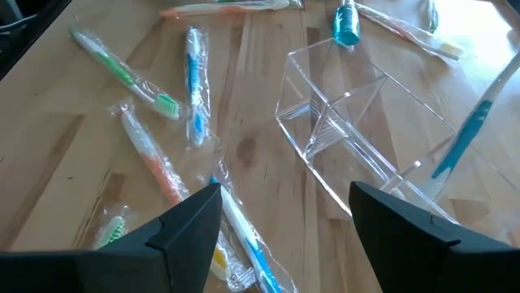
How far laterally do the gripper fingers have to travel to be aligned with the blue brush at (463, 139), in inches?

4.9 inches to the right.

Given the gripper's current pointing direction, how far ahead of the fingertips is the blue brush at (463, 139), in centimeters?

7.1 centimeters.

